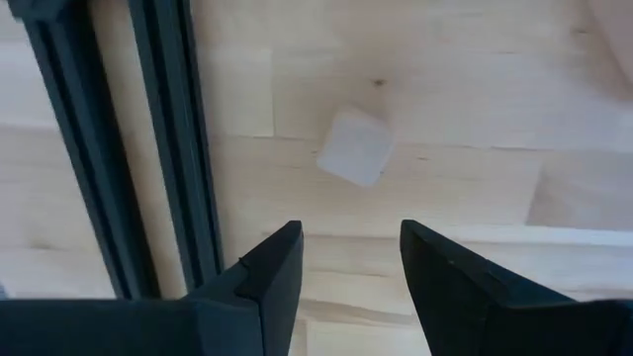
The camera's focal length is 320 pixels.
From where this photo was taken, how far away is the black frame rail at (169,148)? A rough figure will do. Roughly 18 cm from the viewpoint.
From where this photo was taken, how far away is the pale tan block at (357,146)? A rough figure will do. Roughly 18 cm from the viewpoint.
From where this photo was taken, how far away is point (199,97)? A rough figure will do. Roughly 18 cm from the viewpoint.
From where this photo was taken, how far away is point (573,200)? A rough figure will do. Roughly 18 cm from the viewpoint.
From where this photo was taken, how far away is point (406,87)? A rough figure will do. Roughly 17 cm from the viewpoint.
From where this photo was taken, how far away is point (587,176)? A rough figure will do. Roughly 18 cm from the viewpoint.
